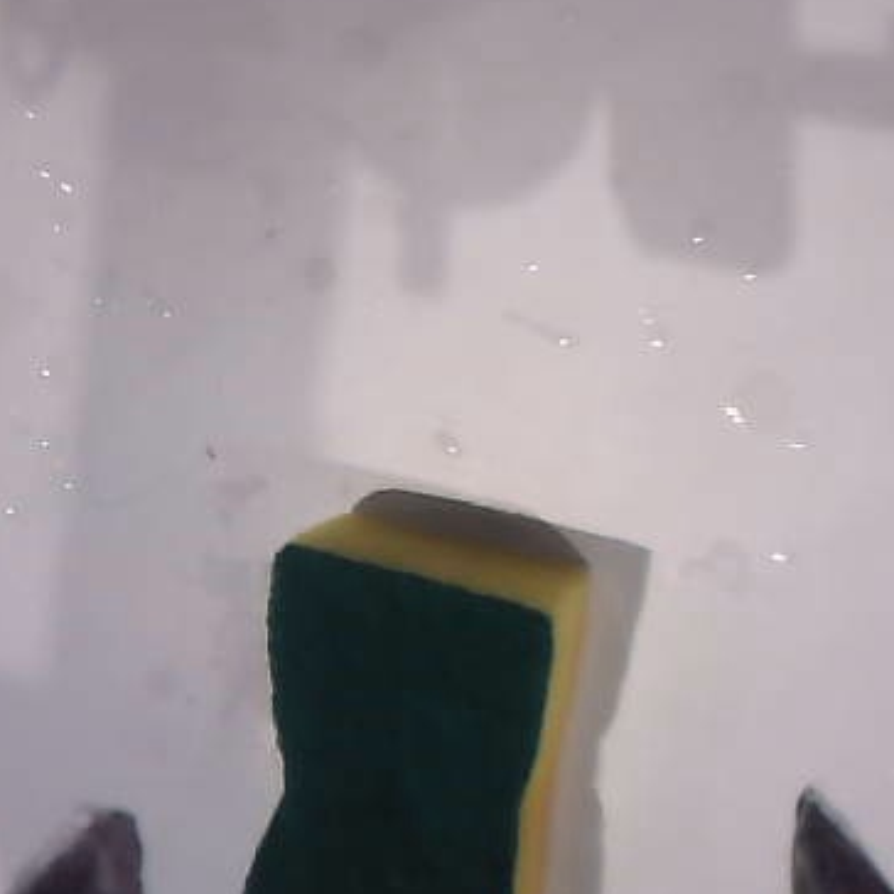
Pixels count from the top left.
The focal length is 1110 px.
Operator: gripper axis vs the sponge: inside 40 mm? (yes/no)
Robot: No.
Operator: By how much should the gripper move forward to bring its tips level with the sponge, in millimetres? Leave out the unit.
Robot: 115
